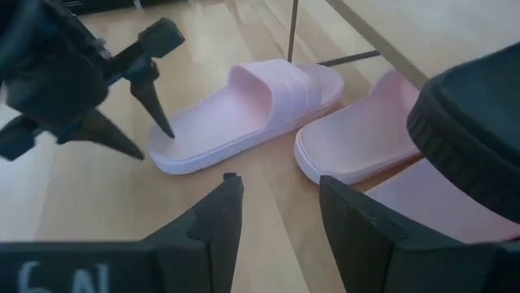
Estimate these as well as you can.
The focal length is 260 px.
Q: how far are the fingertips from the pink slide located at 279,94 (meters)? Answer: Approximately 0.198 meters
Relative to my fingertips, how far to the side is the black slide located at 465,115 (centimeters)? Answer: 6.4 centimeters to the right
